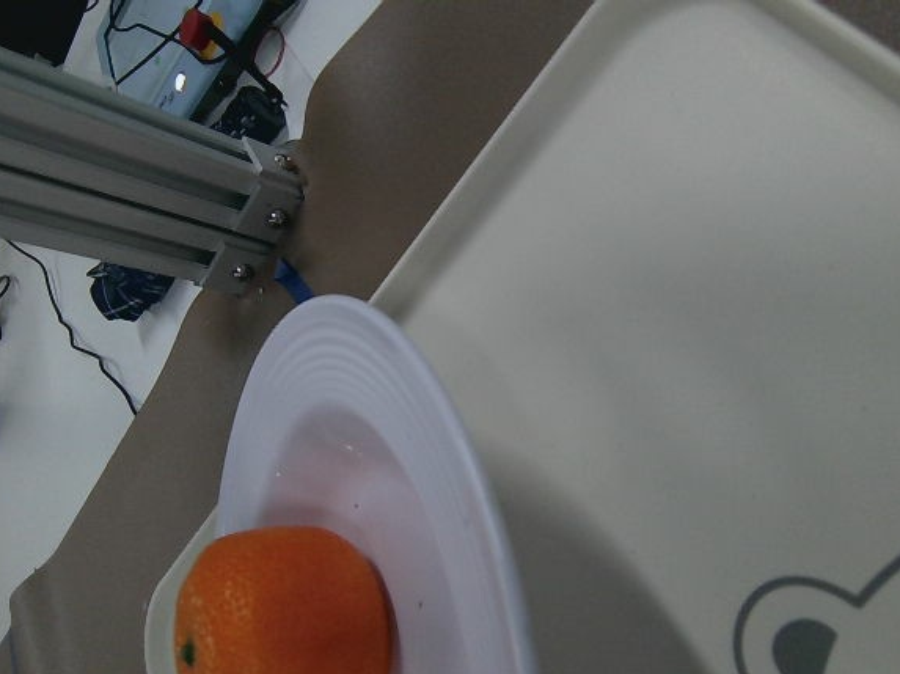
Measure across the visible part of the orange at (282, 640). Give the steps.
True span ~ 5.6 cm
Edge pixels: (175, 640), (390, 640)
Span in the image = 390 - 175 = 215 px
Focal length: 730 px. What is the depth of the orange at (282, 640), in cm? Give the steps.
Depth = focal length * true span / span in the image = 730 * 5.6 / 215 = 19.0 cm
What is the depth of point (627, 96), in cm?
22.1
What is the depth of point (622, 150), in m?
0.220
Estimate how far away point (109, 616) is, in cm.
42.0
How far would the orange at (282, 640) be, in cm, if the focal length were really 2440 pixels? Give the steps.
Depth = focal length * true span / span in the image = 2440 * 5.6 / 215 = 63.6 cm
